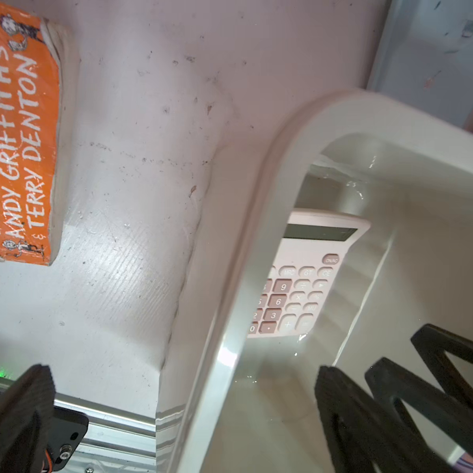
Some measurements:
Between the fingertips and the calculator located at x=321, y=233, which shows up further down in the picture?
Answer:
The fingertips.
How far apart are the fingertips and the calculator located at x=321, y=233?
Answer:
About 184 millimetres.
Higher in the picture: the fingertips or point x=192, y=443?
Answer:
The fingertips.
